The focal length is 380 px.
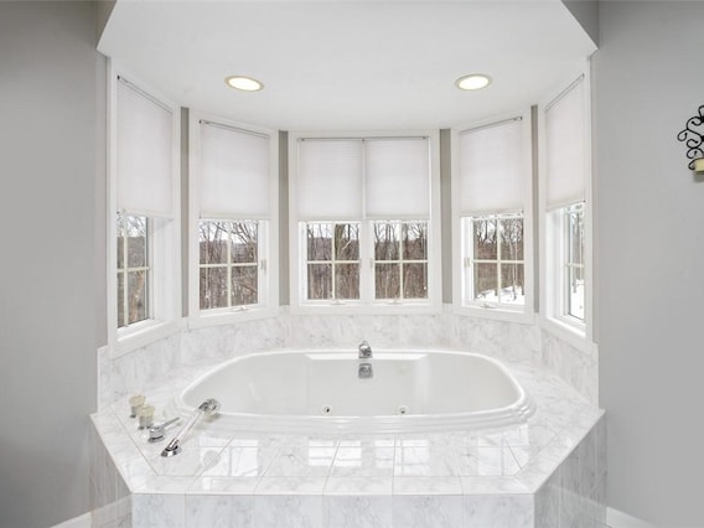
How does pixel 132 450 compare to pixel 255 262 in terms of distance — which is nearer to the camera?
pixel 132 450

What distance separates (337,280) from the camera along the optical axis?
3.01m

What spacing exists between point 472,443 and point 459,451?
0.31 ft

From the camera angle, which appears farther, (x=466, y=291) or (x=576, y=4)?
(x=466, y=291)

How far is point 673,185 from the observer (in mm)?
1537

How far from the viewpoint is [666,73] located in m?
1.55

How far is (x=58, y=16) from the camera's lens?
1608 mm

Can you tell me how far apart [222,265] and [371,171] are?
133 cm

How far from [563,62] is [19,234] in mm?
2617

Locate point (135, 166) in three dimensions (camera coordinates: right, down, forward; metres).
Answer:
(-1.18, -0.53, 2.01)

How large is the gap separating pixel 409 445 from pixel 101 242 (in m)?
1.66

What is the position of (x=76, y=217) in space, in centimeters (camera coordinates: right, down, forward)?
(-125, -21, 167)

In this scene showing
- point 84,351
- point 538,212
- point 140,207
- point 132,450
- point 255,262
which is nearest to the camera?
point 132,450

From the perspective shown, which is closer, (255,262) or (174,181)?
(174,181)

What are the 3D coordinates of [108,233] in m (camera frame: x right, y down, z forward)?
(-1.19, -0.15, 1.81)

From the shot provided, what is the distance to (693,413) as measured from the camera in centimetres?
150

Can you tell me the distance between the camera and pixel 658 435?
1.59m

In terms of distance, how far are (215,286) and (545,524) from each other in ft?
7.40

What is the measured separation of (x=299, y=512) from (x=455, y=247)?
2.13 meters

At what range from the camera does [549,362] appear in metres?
2.32

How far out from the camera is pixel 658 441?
1.59 m

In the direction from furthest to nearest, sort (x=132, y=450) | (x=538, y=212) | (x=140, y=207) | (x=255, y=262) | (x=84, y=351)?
(x=255, y=262), (x=538, y=212), (x=140, y=207), (x=84, y=351), (x=132, y=450)

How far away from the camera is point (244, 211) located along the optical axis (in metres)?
2.71
